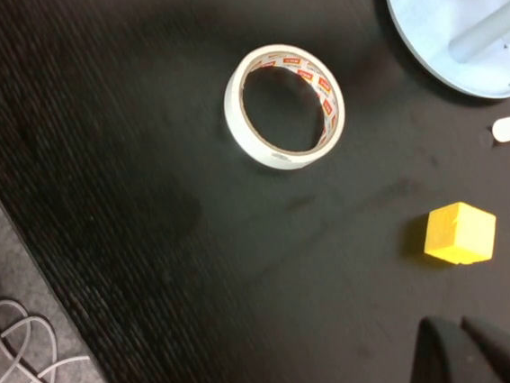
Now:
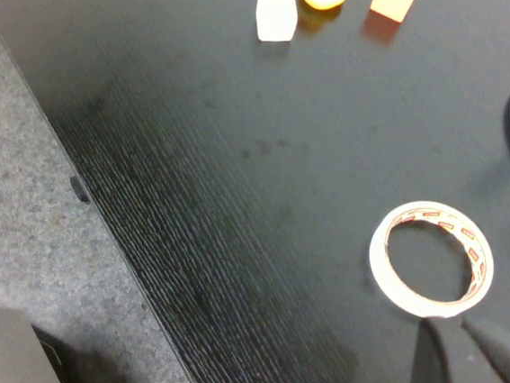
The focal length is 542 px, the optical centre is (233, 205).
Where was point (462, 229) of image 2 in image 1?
[320, 79]
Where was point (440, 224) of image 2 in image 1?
[299, 73]
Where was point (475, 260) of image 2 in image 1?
[328, 114]
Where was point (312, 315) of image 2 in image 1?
[157, 159]
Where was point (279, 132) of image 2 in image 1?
out of view
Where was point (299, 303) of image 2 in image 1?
[144, 145]
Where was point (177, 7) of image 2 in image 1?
out of view
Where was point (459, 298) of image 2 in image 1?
[308, 149]
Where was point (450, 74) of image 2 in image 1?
out of view
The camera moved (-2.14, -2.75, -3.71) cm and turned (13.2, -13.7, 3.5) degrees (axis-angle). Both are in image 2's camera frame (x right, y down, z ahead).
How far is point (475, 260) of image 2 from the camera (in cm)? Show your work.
Same point in image 1: (328, 114)
Lens distortion: small
Without the rotation = (328, 114) rotated by (-13.2, 13.7, -3.5) degrees = (466, 228)
Shift in y = 228 - 260 = -32 px
Pixels from centre = 228 - 205 = 23 px
Depth = (focal length · move down - pixels from centre · move ahead) / shift = (542 · (-2.75) - 23 · (-3.71)) / (-32) = (-1490.5 - (-85.33)) / (-32) = -1405.17 / (-32) = 43.9 cm
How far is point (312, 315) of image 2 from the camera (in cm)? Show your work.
Same point in image 1: (157, 159)
Lens distortion: small
Without the rotation = (157, 159) rotated by (-13.2, 13.7, -3.5) degrees = (289, 286)
Shift in y = 286 - 315 = -29 px
Pixels from centre = 286 - 205 = 81 px
Depth = (focal length · move down - pixels from centre · move ahead) / shift = (542 · (-2.75) - 81 · (-3.71)) / (-29) = (-1490.5 - (-300.51)) / (-29) = -1189.99 / (-29) = 41.0 cm
